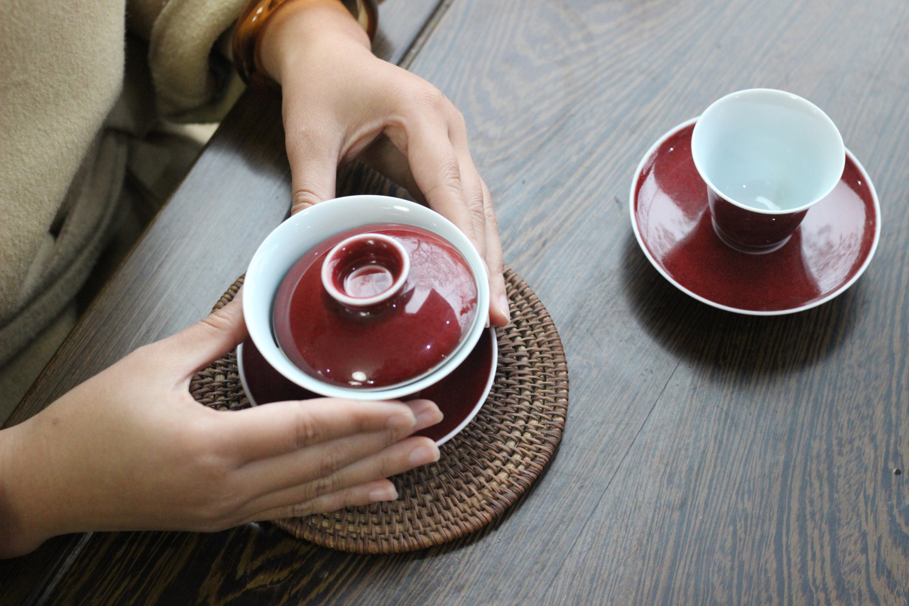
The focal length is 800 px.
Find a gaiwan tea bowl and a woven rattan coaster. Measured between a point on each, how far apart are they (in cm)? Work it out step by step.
Gaiwan tea bowl: at (366, 297), depth ≈ 27.7 cm
Woven rattan coaster: at (468, 454), depth ≈ 33.5 cm
Offset in the image plane ≈ 7.5 cm
Depth offset = 33.5 - 27.7 = 5.8 cm
Total distance = √(offset in the image plane² + depth offset²) = √(7.5² + 5.8²) = 9.5 cm
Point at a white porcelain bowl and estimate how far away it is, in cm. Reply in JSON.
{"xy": [316, 234], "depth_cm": 31.7}
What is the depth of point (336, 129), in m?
0.378
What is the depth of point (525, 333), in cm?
36.1
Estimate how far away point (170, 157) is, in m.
0.542
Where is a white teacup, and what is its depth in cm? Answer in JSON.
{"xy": [765, 165], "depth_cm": 40.7}
